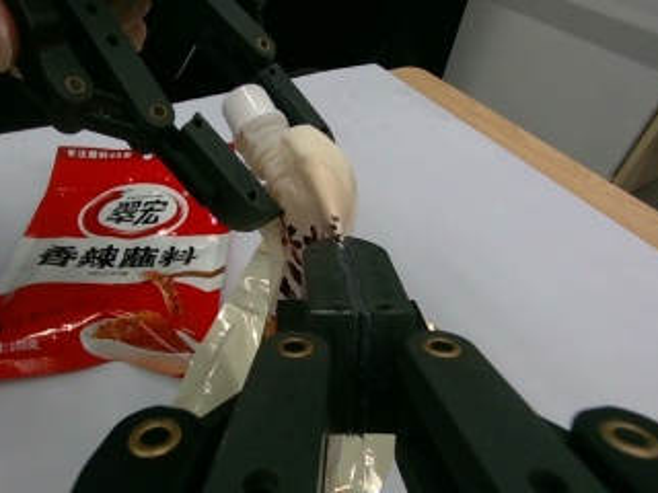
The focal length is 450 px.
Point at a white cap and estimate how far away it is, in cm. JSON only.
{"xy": [249, 105], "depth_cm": 15.6}
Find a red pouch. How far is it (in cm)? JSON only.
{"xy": [103, 296], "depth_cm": 27.7}
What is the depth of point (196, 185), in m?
0.15
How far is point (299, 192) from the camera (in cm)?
13.5
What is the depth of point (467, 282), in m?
0.33
